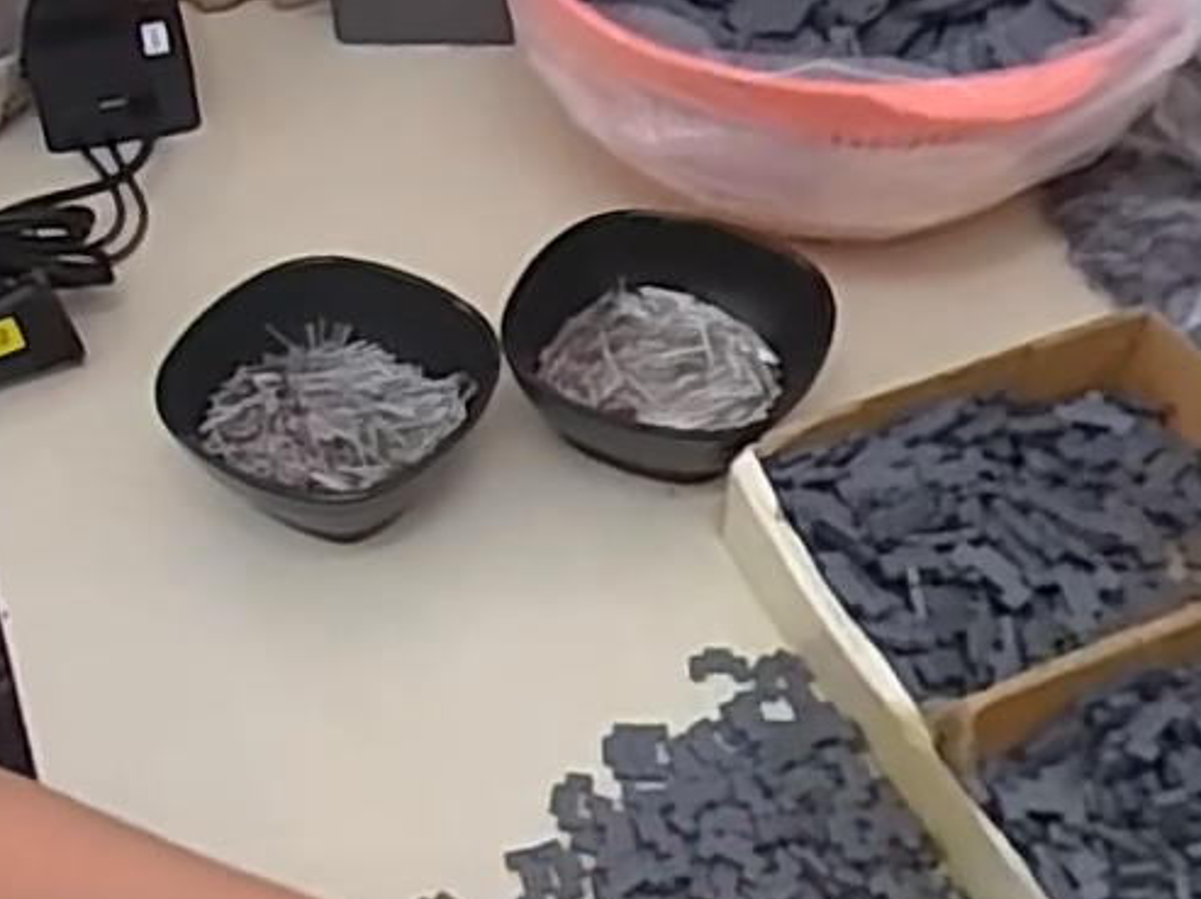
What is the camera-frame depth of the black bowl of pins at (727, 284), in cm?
55.4
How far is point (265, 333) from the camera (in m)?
0.519
